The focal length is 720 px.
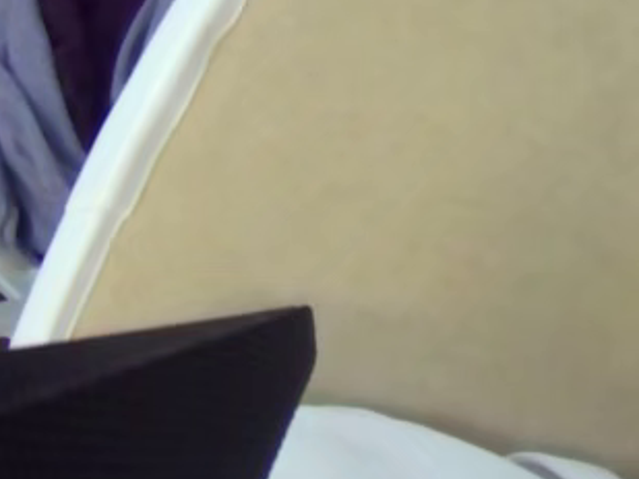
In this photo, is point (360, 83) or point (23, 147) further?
point (23, 147)

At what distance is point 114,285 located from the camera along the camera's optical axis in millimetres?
293

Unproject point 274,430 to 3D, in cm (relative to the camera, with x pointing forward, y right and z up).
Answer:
(10.3, -0.8, -2.8)

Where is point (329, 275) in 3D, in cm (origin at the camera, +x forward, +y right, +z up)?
(26.2, 0.4, -1.3)

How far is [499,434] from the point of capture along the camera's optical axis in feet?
0.78

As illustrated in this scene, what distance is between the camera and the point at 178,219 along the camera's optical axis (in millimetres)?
285

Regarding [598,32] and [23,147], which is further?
[23,147]

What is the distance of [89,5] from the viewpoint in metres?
0.39

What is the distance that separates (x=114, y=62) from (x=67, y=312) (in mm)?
158

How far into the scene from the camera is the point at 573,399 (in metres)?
0.23

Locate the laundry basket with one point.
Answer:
(131, 153)

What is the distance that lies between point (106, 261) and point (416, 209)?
0.13 meters

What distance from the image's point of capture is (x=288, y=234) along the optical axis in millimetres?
269

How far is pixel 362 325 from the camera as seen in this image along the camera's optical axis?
0.26 meters

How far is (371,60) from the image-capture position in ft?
0.86

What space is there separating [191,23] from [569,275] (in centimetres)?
17.5

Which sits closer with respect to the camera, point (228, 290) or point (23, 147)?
point (228, 290)

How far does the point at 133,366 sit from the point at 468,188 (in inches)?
7.60
